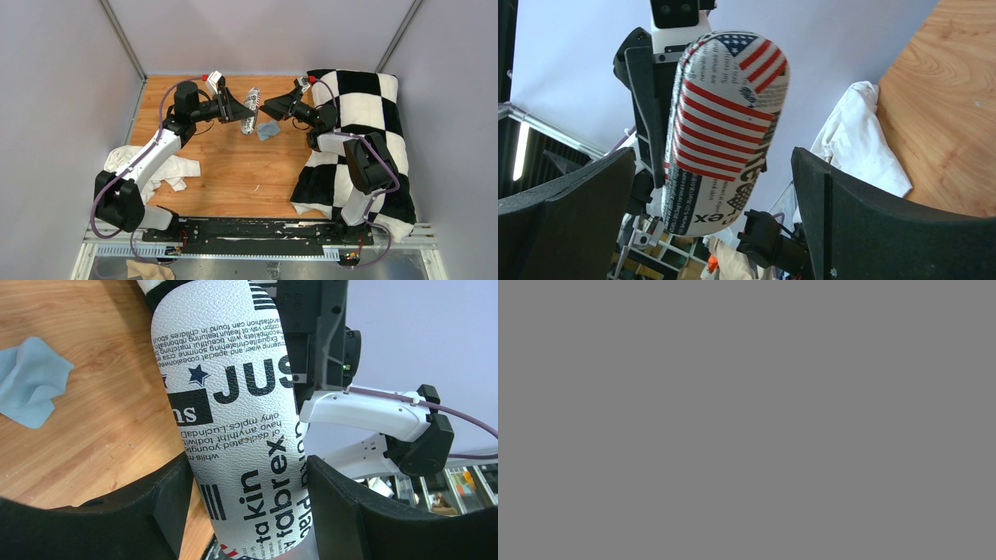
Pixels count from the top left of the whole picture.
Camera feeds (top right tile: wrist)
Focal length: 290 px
> Is the case near x=727, y=110 less than 2 inches from the gripper's fingertips? (yes/no)
yes
